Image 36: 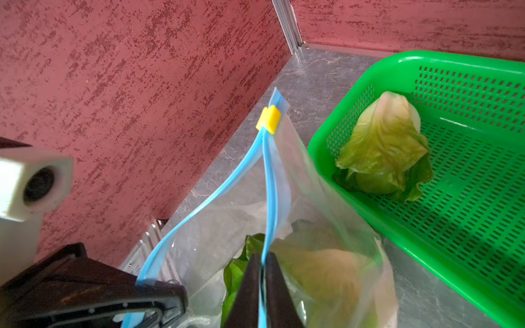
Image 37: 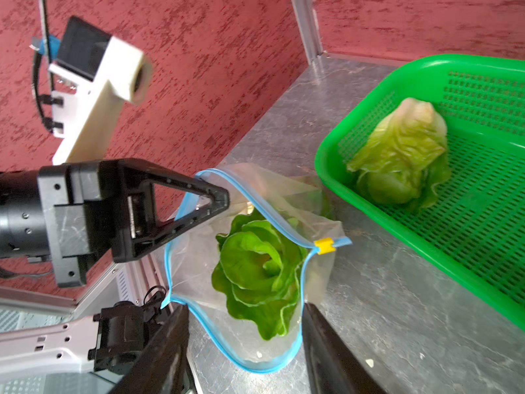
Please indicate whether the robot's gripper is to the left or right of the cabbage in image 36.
Left.

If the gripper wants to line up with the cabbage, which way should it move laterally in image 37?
Right.

